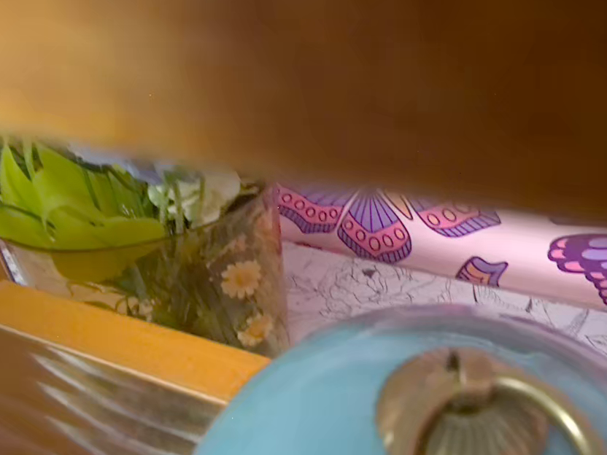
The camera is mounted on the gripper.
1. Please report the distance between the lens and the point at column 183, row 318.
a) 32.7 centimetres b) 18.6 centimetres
a) 32.7 centimetres
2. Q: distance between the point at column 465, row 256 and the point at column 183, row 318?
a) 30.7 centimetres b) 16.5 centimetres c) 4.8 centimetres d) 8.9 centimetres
a) 30.7 centimetres
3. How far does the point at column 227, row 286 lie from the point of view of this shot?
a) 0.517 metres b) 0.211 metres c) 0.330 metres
c) 0.330 metres
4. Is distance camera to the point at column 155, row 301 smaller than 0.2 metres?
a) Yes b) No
b) No
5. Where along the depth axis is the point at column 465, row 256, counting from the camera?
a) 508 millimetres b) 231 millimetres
a) 508 millimetres
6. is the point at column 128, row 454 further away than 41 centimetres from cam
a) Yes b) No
b) No
